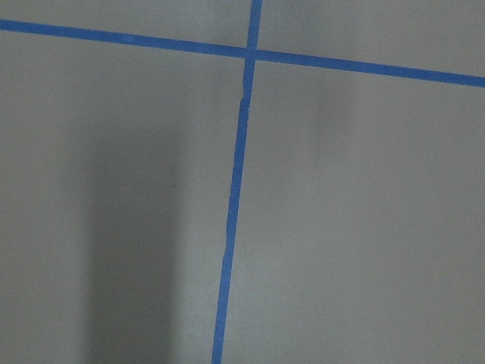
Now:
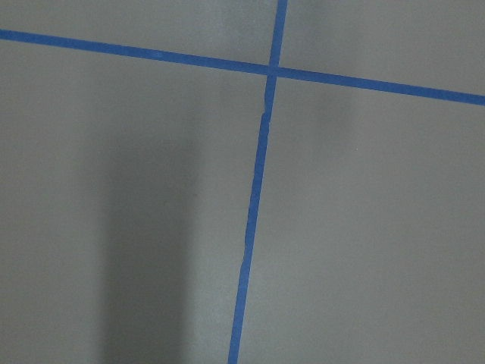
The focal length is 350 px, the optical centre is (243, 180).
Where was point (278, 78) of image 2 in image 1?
[256, 61]
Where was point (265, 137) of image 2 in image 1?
[245, 124]
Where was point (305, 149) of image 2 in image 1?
[287, 136]
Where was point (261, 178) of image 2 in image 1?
[241, 167]
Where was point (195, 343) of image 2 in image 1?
[178, 338]
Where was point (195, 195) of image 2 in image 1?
[173, 186]
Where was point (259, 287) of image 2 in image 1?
[242, 279]
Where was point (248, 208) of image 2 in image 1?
[229, 199]
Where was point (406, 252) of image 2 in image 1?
[393, 239]
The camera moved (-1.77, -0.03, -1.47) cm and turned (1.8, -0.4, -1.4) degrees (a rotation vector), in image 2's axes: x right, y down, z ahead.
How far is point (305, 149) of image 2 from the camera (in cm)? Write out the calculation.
Same point in image 1: (287, 136)
Lens distortion: small
Corrected for the turn = (287, 136) rotated by (-1.8, 0.4, 1.4) degrees = (290, 148)
Shift in x = 290 − 305 = -15 px
Pixels from centre = 290 − 243 = 47 px
Depth = (focal length × move right − pixels from centre × move ahead) ÷ shift = (350 × (-1.77) − 47 × (-1.47)) ÷ (-15) = (-619.5 − (-69.09)) ÷ (-15) = -550.41 ÷ (-15) = 36.7 cm
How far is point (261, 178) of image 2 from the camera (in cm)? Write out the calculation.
Same point in image 1: (241, 167)
Lens distortion: small
Corrected for the turn = (241, 167) rotated by (-1.8, 0.4, 1.4) degrees = (244, 178)
Shift in x = 244 − 261 = -17 px
Pixels from centre = 244 − 243 = 1 px
Depth = (focal length × move right − pixels from centre × move ahead) ÷ shift = (350 × (-1.77) − 1 × (-1.47)) ÷ (-17) = (-619.5 − (-1.47)) ÷ (-17) = -618.03 ÷ (-17) = 36.4 cm
